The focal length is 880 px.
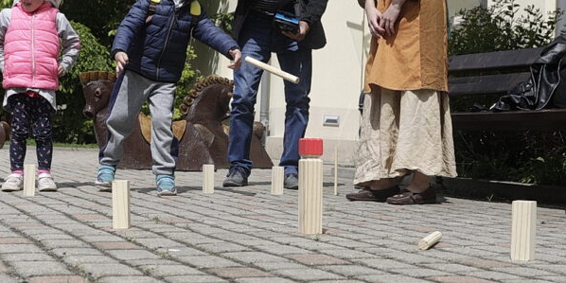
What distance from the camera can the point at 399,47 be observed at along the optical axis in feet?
19.3

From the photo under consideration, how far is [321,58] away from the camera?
51.4 feet

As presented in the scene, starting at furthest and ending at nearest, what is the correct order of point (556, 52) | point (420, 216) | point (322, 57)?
1. point (322, 57)
2. point (556, 52)
3. point (420, 216)

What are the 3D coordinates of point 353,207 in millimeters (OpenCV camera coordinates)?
(444, 421, 5686)

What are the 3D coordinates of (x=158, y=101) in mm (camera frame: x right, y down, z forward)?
(-881, -281, 6160)

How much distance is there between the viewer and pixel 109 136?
20.4ft

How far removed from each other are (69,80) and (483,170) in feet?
40.2

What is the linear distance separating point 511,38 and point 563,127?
227 centimetres

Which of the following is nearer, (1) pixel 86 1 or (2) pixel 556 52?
(2) pixel 556 52

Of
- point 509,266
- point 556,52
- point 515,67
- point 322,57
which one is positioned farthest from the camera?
point 322,57

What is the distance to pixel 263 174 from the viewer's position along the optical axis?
377 inches

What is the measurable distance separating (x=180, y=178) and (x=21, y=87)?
2.77 m

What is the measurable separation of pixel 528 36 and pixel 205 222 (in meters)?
5.21

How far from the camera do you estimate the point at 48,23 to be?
615cm

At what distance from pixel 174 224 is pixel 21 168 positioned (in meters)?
2.35

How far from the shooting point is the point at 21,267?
2790 millimetres

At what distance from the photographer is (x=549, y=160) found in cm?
742

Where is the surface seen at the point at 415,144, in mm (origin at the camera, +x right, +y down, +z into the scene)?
(854, 17, 5846)

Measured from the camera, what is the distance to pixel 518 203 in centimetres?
343

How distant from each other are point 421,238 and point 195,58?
15.9 metres

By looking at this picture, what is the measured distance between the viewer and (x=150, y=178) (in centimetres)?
815

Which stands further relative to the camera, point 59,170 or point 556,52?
point 59,170

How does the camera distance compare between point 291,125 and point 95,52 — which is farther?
point 95,52
